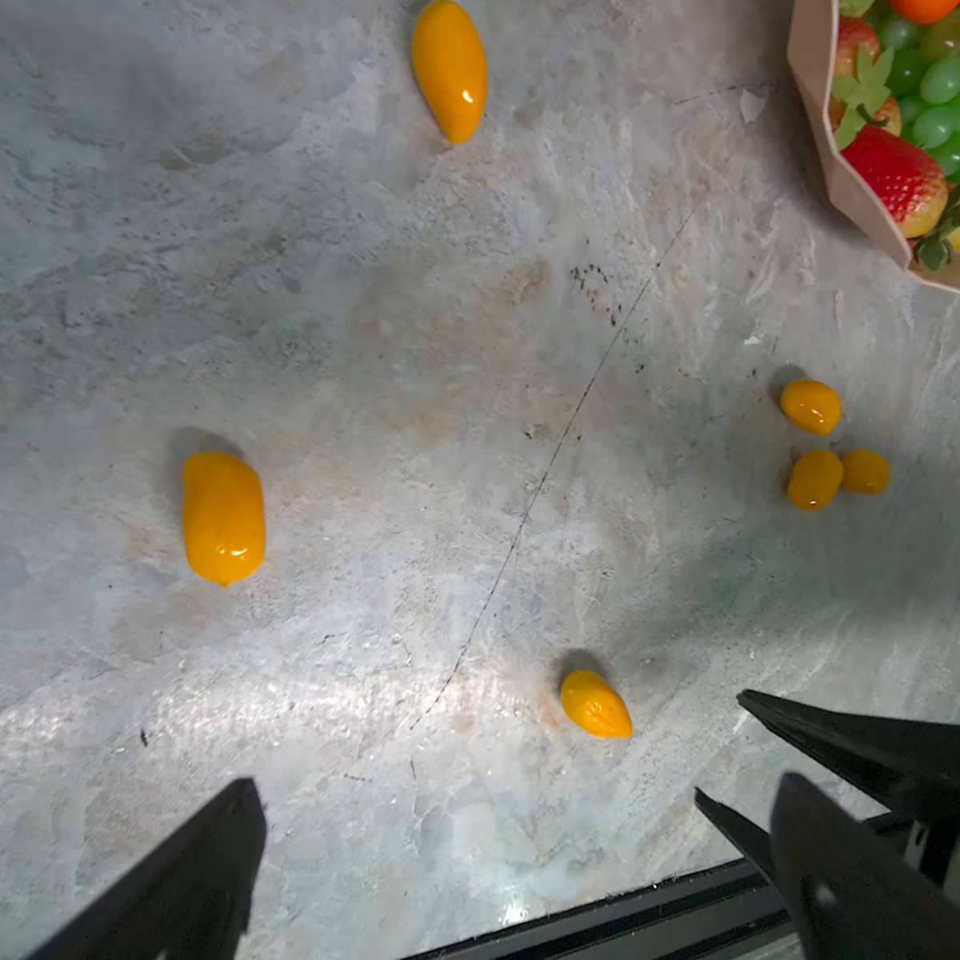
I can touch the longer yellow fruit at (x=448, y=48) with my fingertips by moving 0.025 m to the left, 0.132 m up and 0.168 m forward.
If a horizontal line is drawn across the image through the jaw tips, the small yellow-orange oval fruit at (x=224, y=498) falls above it.
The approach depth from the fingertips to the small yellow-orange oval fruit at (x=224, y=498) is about 0.087 m.
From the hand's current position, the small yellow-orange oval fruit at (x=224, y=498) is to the left.
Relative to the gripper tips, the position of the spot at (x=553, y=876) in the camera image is lower.
